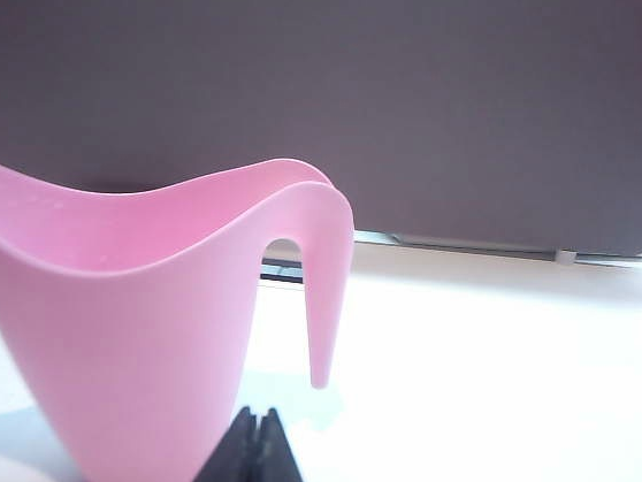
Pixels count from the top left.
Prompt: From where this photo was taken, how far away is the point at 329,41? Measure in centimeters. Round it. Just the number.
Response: 62

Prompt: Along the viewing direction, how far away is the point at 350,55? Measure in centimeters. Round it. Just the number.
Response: 63

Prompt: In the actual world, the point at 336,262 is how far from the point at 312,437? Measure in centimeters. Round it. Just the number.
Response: 16

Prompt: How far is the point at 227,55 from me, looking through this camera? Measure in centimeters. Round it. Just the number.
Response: 65

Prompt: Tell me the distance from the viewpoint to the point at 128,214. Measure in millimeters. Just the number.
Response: 334

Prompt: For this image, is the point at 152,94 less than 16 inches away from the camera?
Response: No

